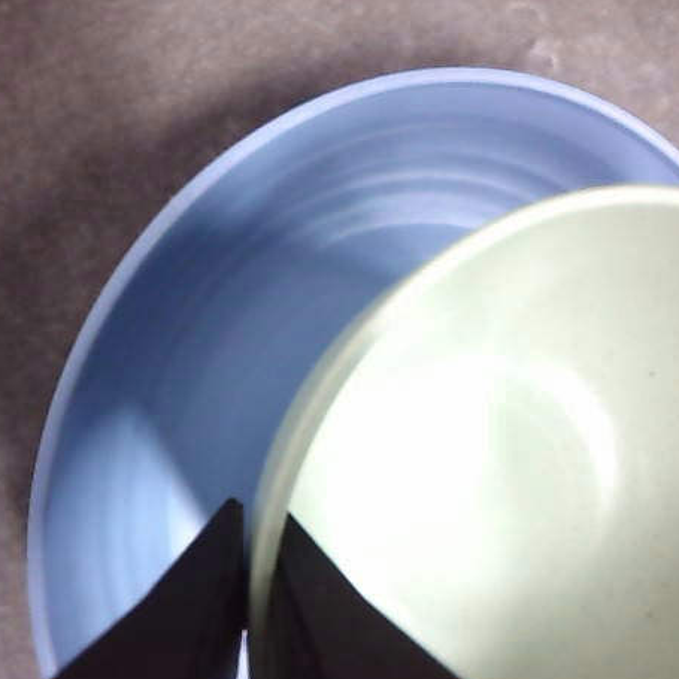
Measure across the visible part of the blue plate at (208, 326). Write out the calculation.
True span ≈ 14.7 cm
Opposite edges: (33, 490), (580, 91)
Apparent span = sqrt((580 - 33)^2 + (490 - 91)^2) = 677 px
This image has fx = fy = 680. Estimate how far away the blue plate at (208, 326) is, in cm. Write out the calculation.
Distance = focal length * true span / apparent span = 680 * 14.7 / 677 = 14.8 cm
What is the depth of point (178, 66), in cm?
15.8
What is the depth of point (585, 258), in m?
0.125
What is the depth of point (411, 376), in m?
0.139
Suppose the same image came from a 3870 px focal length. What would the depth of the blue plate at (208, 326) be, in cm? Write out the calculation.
Distance = focal length * true span / apparent span = 3870 * 14.7 / 677 = 84.0 cm
